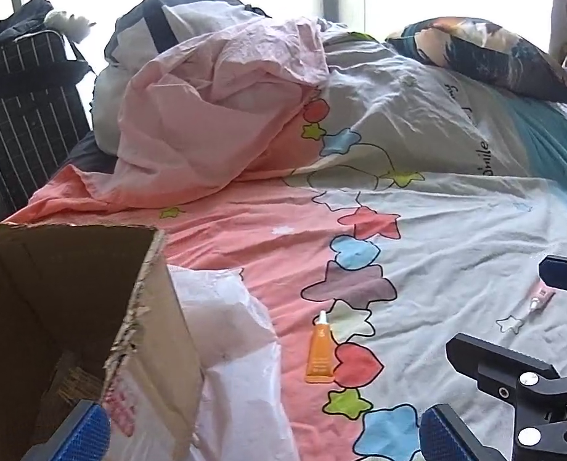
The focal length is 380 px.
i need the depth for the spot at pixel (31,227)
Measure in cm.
It's about 23.4 cm away.
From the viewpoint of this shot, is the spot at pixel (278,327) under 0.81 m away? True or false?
true
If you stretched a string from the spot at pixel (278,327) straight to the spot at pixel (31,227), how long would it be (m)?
Somewhere around 0.234 m.
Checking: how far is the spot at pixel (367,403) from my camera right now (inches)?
11.2 in, roughly.
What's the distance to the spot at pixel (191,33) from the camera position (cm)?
55.5 cm or so.
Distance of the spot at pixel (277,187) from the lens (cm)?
It's roughly 56.4 cm from the lens.
